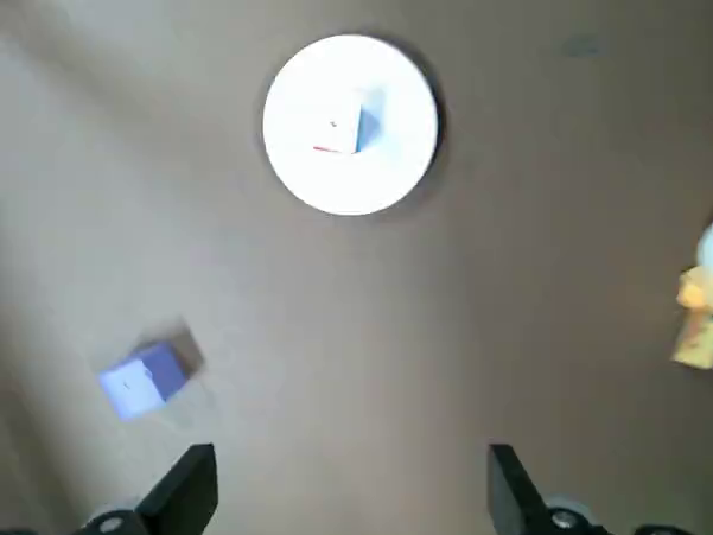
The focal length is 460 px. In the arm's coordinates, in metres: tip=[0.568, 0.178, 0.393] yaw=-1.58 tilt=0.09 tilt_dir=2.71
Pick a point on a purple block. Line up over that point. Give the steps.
Purple block: pixel (142, 381)
Where the gripper would land: (386, 268)
Offset right in the image ≈ -0.276 m
Offset up in the image ≈ -0.119 m
Image right, in the arm's axes = (cos(yaw), sin(yaw)) = (cos(-1.58), sin(-1.58)) = (-0.009, -1.000)
Image up, in the arm's axes = (-sin(yaw), cos(yaw)) = (1.000, -0.009)
Move = offset right × image right + offset up × image up = -0.276 × (-0.009, -1.000) + (-0.119) × (1.000, -0.009) = (-0.117, 0.277) m
Goal = tip + move = (0.568, 0.178) + (-0.117, 0.277) = (0.451, 0.455) m
Length of the move = √((-0.117)² + 0.277²) = 0.301 m
Lined up before the move (within 0.02 m)? 0.301 ≥ 0.02, so no
